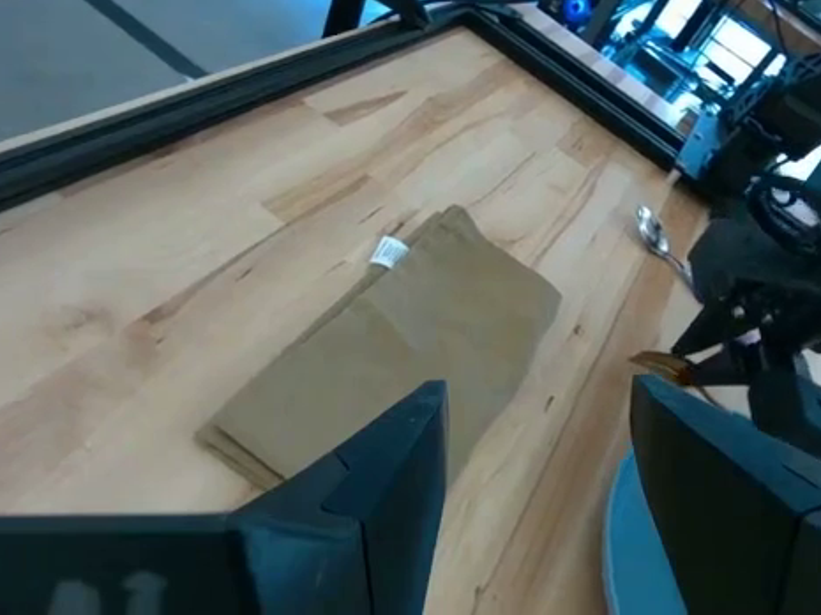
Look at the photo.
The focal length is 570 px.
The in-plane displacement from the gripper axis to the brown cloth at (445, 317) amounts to 3.6 cm left and 8.0 cm down.
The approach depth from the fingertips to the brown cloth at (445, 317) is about 25.0 cm.
